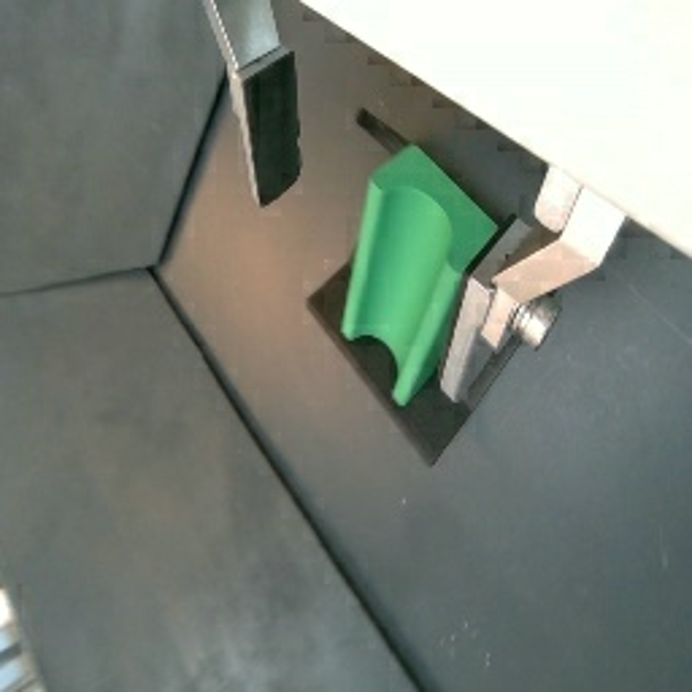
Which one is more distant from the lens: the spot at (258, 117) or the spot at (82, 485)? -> The spot at (82, 485).
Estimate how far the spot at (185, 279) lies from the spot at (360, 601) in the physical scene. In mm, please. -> Approximately 273 millimetres.
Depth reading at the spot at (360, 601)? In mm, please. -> Approximately 334 millimetres.
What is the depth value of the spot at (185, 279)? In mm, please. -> Approximately 412 millimetres.
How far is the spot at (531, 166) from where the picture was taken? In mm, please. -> Approximately 252 millimetres.
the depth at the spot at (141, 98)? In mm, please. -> Approximately 358 millimetres.
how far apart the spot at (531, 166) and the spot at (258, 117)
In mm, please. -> Approximately 182 millimetres.
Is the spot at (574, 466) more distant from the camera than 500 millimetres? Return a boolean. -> False
